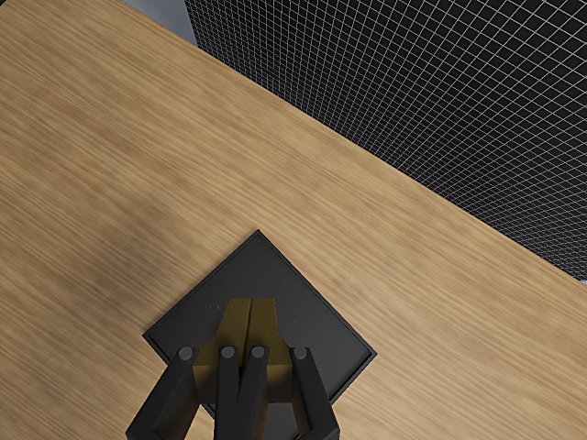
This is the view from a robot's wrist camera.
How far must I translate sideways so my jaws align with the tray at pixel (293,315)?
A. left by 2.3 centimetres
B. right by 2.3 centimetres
B. right by 2.3 centimetres
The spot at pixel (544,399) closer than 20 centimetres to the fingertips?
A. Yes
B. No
B. No
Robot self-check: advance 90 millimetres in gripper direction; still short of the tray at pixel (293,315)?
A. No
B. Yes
B. Yes
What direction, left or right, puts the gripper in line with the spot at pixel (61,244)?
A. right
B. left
B. left
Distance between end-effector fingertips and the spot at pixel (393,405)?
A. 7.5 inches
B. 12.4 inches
B. 12.4 inches
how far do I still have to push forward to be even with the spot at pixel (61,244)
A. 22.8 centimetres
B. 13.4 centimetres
A. 22.8 centimetres
